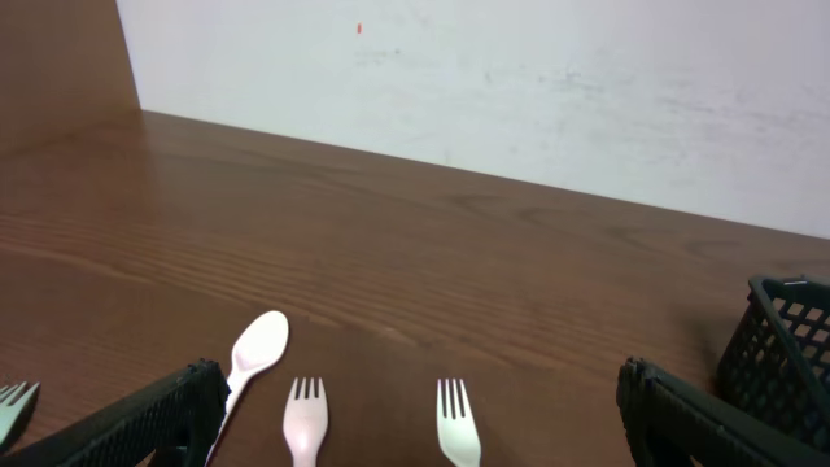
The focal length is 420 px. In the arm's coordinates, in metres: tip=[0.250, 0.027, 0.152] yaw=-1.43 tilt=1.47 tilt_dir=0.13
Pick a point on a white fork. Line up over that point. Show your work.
White fork: at (457, 423)
Going straight down, the gripper lands: below the picture
Error right in the picture ~ 0.046 m
Error up in the picture ~ 0.099 m
Picture right, in the arm's axes = (cos(yaw), sin(yaw)) = (cos(-1.43), sin(-1.43)) = (0.140, -0.990)
Picture up, in the arm's axes = (-sin(yaw), cos(yaw)) = (0.990, 0.140)
Move = error right * picture right + error up * picture up = 0.046 * (0.140, -0.990) + 0.099 * (0.990, 0.140) = (0.104, -0.032) m
Goal = tip + move = (0.250, 0.027) + (0.104, -0.032) = (0.354, -0.005) m
Length of the move = sqrt(0.104**2 + (-0.032)**2) = 0.109 m
Lined up before moving (within 0.02 m)? 0.109 >= 0.02, so no
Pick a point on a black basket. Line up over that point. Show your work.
Black basket: at (773, 369)
Going straight down, the gripper lands: below the picture
Error right in the picture ~ 0.237 m
Error up in the picture ~ 0.115 m
Picture right, in the arm's axes = (cos(yaw), sin(yaw)) = (cos(-1.43), sin(-1.43)) = (0.140, -0.990)
Picture up, in the arm's axes = (-sin(yaw), cos(yaw)) = (0.990, 0.140)
Move = error right * picture right + error up * picture up = 0.237 * (0.140, -0.990) + 0.115 * (0.990, 0.140) = (0.147, -0.219) m
Goal = tip + move = (0.250, 0.027) + (0.147, -0.219) = (0.397, -0.192) m
Length of the move = sqrt(0.147**2 + (-0.219)**2) = 0.264 m
Lined up before moving (within 0.02 m)? 0.264 >= 0.02, so no
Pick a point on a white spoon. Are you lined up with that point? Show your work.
White spoon: at (263, 339)
Going straight down, the gripper lands: below the picture
Error right in the picture ~ -0.091 m
Error up in the picture ~ 0.152 m
Picture right, in the arm's axes = (cos(yaw), sin(yaw)) = (cos(-1.43), sin(-1.43)) = (0.140, -0.990)
Picture up, in the arm's axes = (-sin(yaw), cos(yaw)) = (0.990, 0.140)
Move = error right * picture right + error up * picture up = -0.091 * (0.140, -0.990) + 0.152 * (0.990, 0.140) = (0.138, 0.111) m
Goal = tip + move = (0.250, 0.027) + (0.138, 0.111) = (0.388, 0.138) m
Length of the move = sqrt(0.138**2 + 0.111**2) = 0.177 m
Lined up (within 0.02 m)? 0.177 >= 0.02, so no
